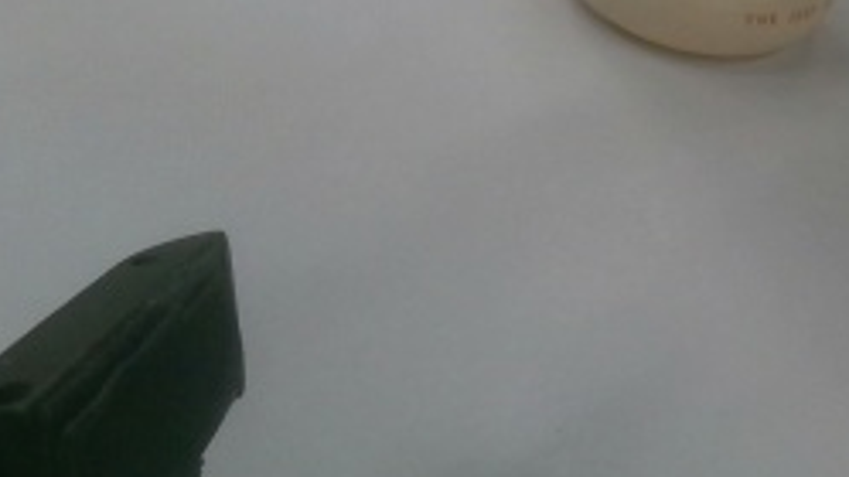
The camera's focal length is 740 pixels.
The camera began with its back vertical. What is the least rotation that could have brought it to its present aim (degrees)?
48
